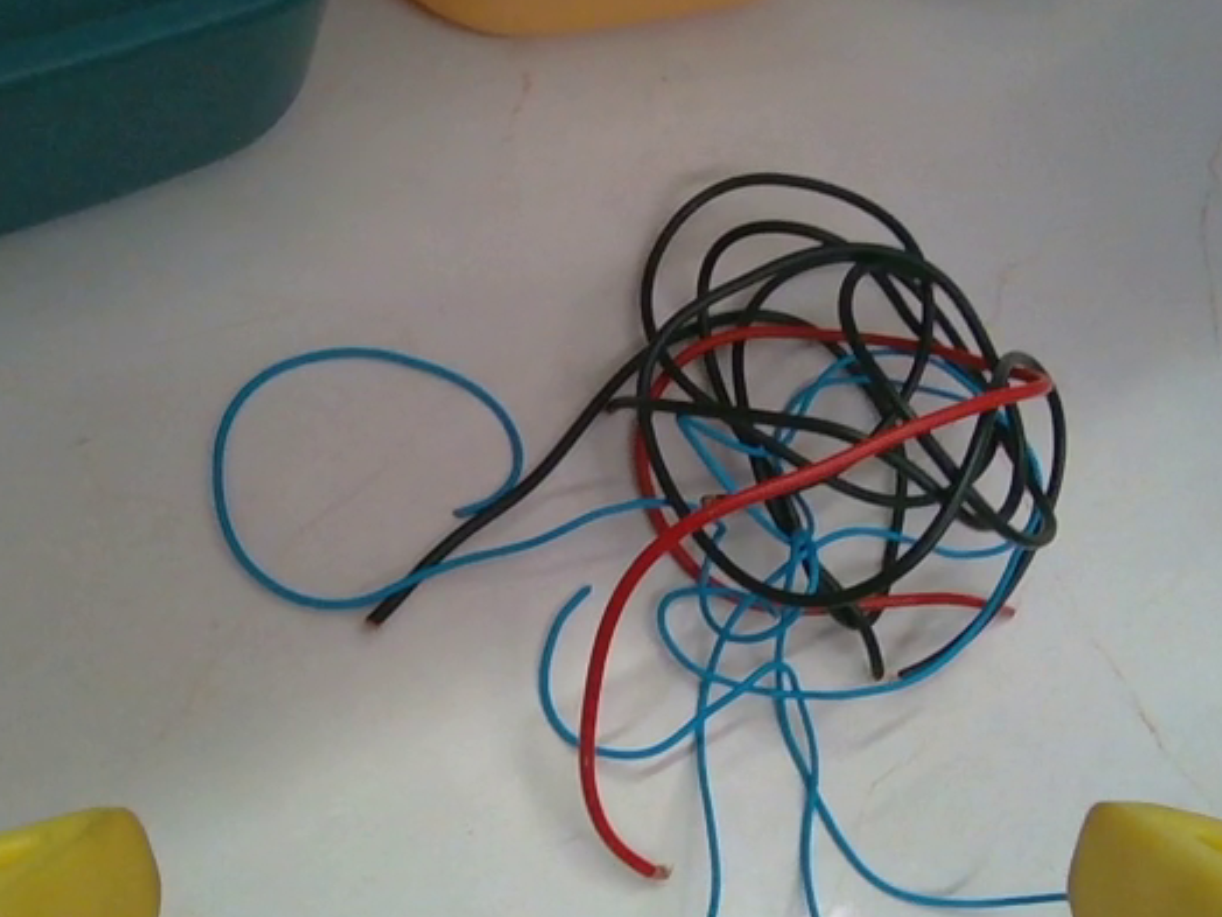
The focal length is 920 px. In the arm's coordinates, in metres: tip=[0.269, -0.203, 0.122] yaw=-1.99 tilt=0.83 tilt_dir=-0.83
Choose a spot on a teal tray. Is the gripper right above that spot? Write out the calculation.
Teal tray: pixel (26, 87)
Spot straight below the gripper: (405, 824)
Gap right in the image ≈ -0.075 m
Gap up in the image ≈ 0.106 m
Image right, in the arm's axes = (cos(yaw), sin(yaw)) = (cos(-1.99), sin(-1.99)) = (-0.407, -0.913)
Image up, in the arm's axes = (-sin(yaw), cos(yaw)) = (0.913, -0.407)
Move = gap right * image right + gap up * image up = -0.075 * (-0.407, -0.913) + 0.106 * (0.913, -0.407) = (0.127, 0.025) m
Target = tip + move = (0.269, -0.203) + (0.127, 0.025) = (0.396, -0.178) m
Distance to move = sqrt(0.127^2 + 0.025^2) = 0.129 m
Lined up (within 0.02 m)? 0.129 >= 0.02, so no
